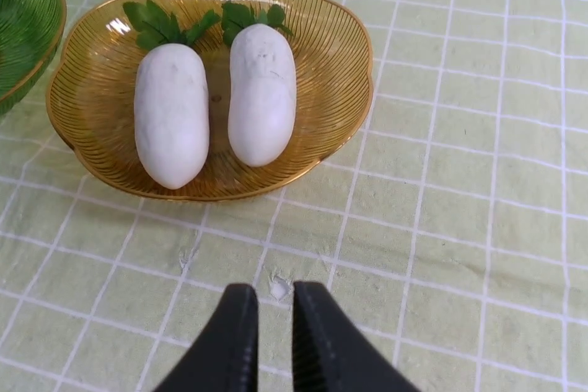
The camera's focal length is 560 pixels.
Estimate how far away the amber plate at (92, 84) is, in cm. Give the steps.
True size ~ 24.4 cm
Edge pixels: (51, 83), (373, 83)
Apparent size = 373 - 51 = 322 px
Distance = focal length * true size / apparent size = 560 * 24.4 / 322 = 42.4 cm
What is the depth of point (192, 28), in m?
0.473
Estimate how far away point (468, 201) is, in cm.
39.8
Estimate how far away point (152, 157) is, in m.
0.384
